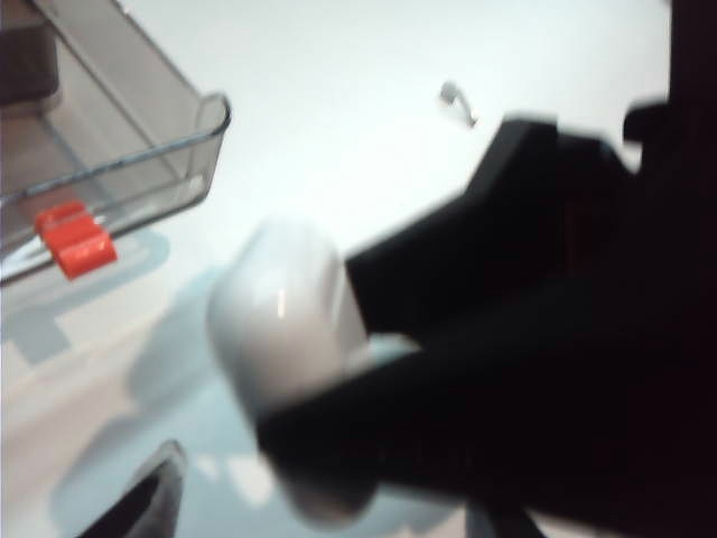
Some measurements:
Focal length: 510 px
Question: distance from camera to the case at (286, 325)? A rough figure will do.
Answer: It's about 8 cm away.

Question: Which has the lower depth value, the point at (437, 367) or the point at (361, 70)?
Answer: Should be the point at (437, 367).

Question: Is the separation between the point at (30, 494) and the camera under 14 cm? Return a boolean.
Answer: False

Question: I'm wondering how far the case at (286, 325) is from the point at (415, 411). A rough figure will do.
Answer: approx 2 cm

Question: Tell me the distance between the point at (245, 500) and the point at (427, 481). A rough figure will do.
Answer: Best guess: 15 cm.

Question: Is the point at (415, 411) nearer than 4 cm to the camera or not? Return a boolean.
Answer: False

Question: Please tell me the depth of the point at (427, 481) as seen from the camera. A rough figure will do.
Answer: I'd say 8 cm.

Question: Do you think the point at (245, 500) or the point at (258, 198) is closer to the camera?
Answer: The point at (245, 500), by the look of it.

